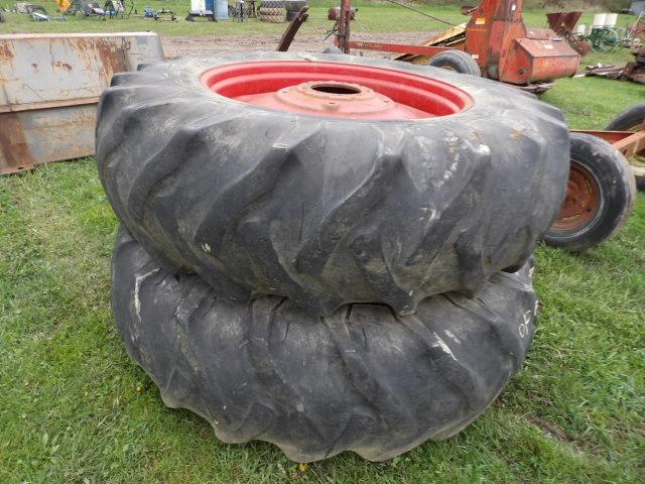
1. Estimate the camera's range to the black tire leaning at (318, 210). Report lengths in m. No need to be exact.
1.87 meters
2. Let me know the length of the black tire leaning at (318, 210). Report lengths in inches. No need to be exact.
55 inches
